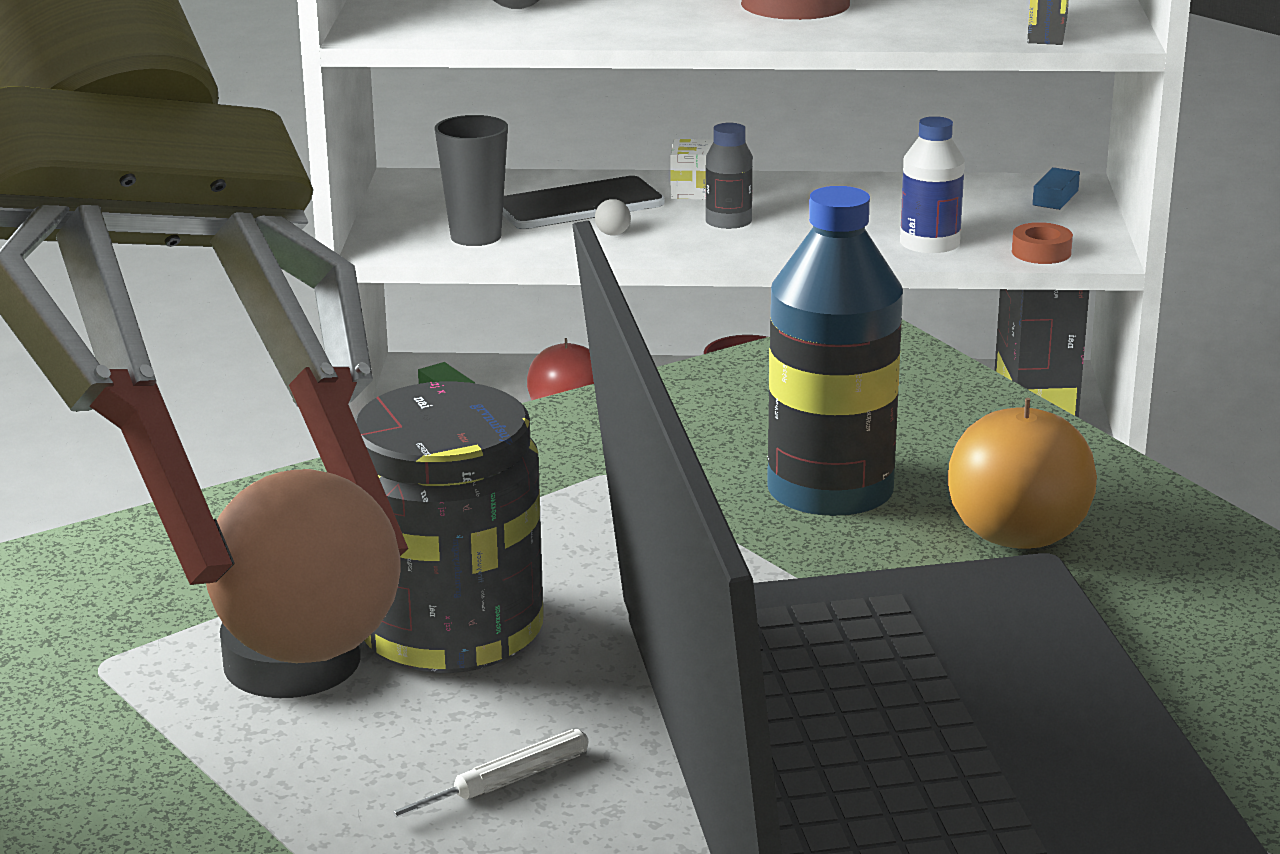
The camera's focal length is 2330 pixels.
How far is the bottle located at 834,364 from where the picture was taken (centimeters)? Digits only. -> 117.2
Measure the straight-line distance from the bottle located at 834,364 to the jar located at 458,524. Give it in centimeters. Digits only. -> 23.7
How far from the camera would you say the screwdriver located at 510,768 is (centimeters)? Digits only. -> 99.1
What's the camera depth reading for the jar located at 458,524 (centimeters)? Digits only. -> 103.6
